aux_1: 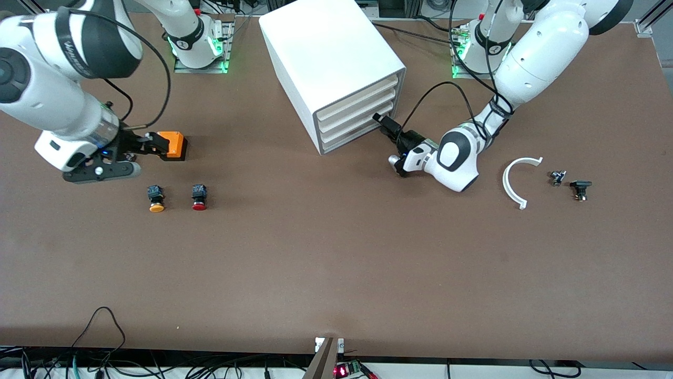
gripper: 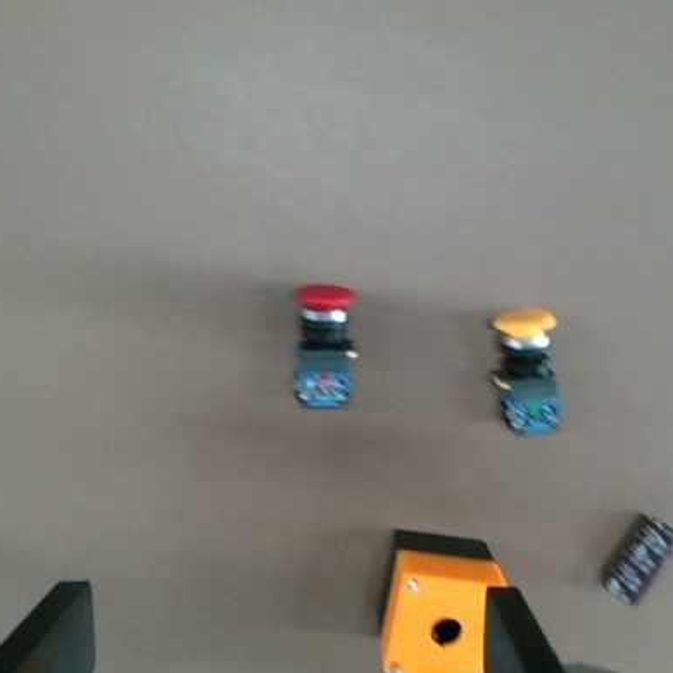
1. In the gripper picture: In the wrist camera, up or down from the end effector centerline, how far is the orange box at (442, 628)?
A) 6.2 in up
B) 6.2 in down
B) 6.2 in down
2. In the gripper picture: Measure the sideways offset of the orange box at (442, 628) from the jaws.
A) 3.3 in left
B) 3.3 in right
B) 3.3 in right
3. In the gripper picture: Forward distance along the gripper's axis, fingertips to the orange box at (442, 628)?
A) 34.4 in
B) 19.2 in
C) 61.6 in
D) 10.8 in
D) 10.8 in
